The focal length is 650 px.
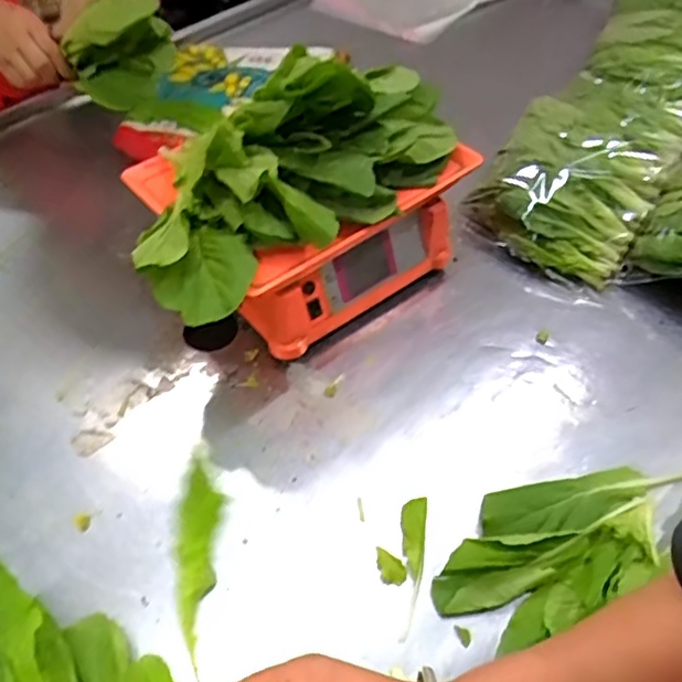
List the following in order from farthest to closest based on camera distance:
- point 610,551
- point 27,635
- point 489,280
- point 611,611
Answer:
point 489,280
point 610,551
point 27,635
point 611,611

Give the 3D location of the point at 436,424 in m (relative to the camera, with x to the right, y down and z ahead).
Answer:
(0.091, 0.079, 0.617)

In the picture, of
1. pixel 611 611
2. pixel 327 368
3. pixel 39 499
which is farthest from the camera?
pixel 327 368

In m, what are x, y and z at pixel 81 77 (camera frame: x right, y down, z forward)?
(-0.288, -0.291, 0.718)

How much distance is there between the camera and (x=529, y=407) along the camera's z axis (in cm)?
62.7

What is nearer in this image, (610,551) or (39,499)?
(610,551)

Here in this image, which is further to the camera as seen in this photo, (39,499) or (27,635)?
(39,499)

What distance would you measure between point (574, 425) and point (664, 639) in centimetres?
29.7

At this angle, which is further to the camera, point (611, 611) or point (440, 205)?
point (440, 205)

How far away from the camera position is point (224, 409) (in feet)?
2.070

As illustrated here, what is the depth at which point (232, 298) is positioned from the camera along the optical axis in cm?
54.1

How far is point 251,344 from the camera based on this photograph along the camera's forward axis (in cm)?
66.8

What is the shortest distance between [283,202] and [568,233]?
329 millimetres

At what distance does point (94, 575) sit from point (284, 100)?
0.423 metres

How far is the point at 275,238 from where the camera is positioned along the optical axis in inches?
22.15

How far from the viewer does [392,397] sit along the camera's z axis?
0.632m

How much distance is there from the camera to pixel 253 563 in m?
0.535

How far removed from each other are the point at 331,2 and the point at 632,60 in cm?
46.2

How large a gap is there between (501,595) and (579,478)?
131 mm

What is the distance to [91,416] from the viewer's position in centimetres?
62.3

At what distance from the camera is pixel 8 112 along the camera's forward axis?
0.896m

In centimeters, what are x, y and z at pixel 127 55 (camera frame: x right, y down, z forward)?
(-22.9, -30.5, 69.4)

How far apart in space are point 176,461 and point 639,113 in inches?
25.25
